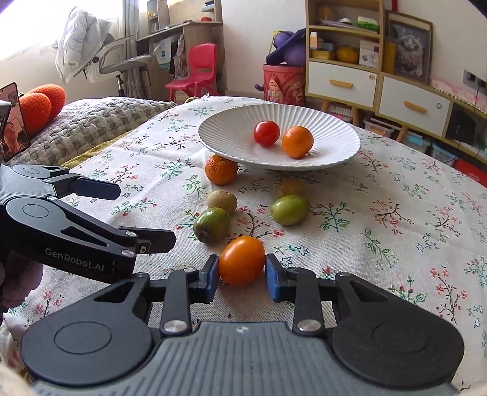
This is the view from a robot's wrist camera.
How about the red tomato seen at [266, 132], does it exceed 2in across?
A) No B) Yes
A)

